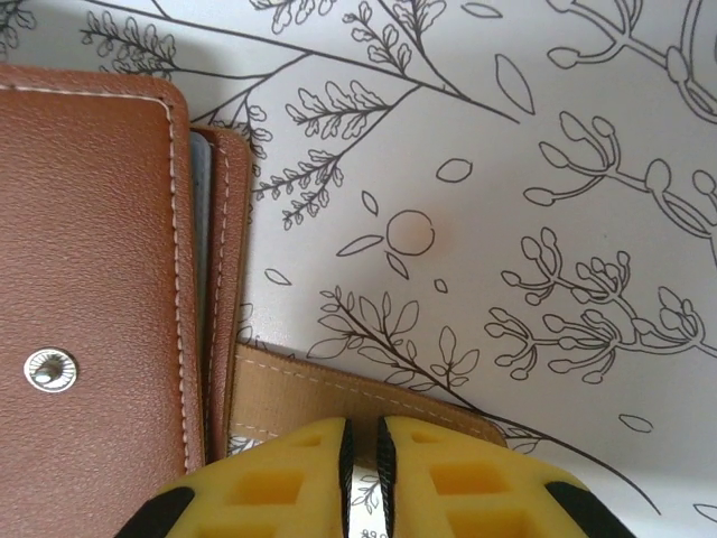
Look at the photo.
* **the spot at pixel <416, 91> z distance from camera (millimetres):** 77
* **the spot at pixel <584, 128> depth from viewpoint (millimetres):** 75
* **the spot at pixel <278, 130> distance from viewpoint (millimetres):** 81
